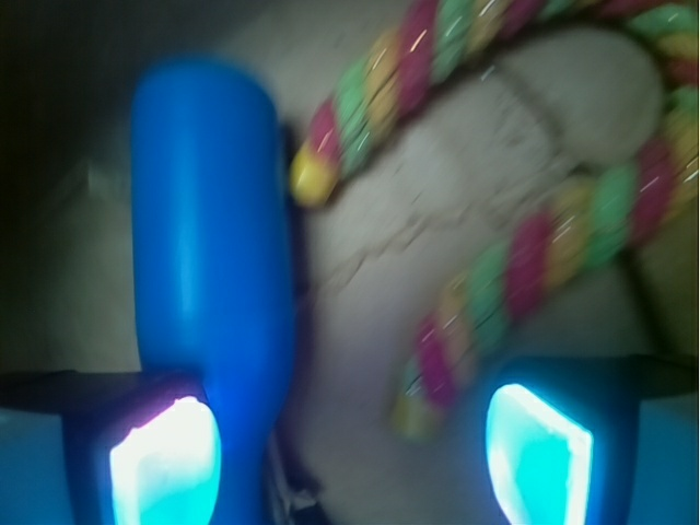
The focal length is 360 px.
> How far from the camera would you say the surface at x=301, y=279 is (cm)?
Looks like 9.8 cm.
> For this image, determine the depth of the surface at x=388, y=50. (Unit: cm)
Close to 8.2 cm.
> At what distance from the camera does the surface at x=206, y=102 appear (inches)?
The surface at x=206, y=102 sits about 3.1 in away.
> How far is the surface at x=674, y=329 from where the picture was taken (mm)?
Around 77 mm.
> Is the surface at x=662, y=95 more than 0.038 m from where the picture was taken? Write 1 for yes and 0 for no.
1
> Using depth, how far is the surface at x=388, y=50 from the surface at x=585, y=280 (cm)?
About 7.1 cm.
